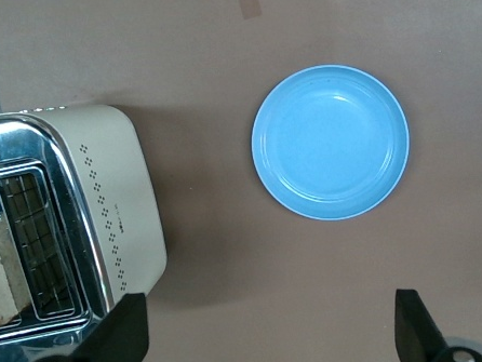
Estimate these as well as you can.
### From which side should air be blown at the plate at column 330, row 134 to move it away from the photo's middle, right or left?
Left.

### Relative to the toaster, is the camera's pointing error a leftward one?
No.

